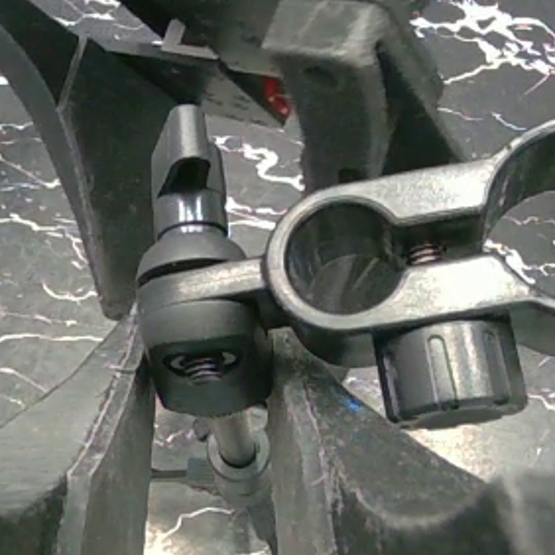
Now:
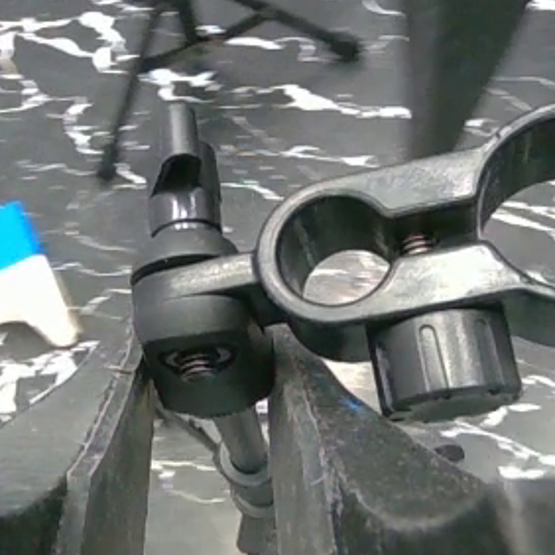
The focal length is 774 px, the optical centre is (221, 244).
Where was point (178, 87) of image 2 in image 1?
out of view
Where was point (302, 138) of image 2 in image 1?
hidden
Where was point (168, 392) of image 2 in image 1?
on the gripper
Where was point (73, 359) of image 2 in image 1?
out of view
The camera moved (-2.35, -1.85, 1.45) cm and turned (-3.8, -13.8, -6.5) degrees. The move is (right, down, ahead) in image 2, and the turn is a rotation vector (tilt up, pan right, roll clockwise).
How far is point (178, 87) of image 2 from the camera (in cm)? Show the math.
Match in image 1: out of view, so can't triangulate
Depth by eye ≈ 49.4 cm
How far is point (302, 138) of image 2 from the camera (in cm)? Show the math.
Match in image 1: hidden, so can't triangulate
Depth by eye ≈ 46.2 cm
